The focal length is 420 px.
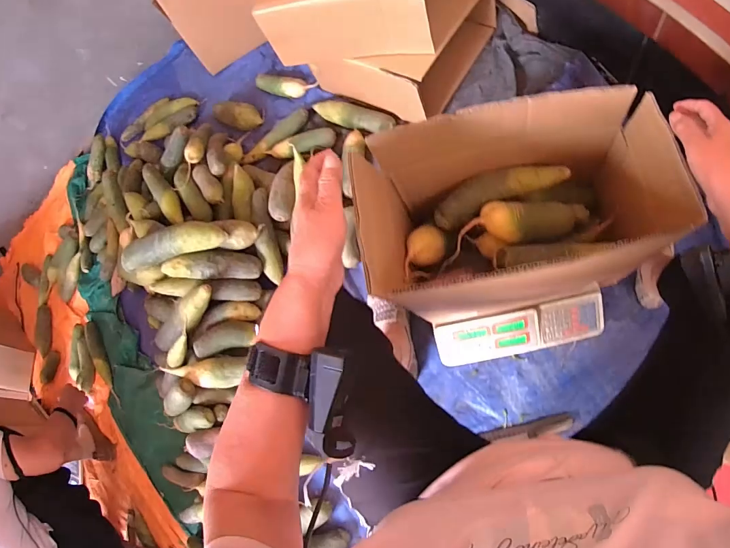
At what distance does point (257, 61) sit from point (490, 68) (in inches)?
26.27

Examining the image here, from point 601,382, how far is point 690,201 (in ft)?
1.588

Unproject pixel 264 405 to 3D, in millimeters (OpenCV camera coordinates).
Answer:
(-87, 106, 327)

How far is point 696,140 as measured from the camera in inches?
10.55

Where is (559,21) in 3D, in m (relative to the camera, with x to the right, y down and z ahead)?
(0.407, -0.569, 0.739)

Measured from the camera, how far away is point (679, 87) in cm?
53.7

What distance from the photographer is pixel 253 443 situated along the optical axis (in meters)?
0.312

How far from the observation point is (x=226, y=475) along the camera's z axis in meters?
0.301

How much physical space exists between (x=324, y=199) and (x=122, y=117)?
126.7cm

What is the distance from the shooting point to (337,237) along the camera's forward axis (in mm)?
353

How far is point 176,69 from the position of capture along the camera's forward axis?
1.184 m

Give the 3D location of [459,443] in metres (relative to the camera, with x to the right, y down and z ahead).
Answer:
(0.104, 0.209, 0.477)

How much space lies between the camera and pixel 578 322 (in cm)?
71.9

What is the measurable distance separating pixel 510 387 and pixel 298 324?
1.863 ft

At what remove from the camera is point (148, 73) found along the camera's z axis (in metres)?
1.238

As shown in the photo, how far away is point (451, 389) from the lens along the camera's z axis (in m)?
0.799

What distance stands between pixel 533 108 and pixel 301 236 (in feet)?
0.970
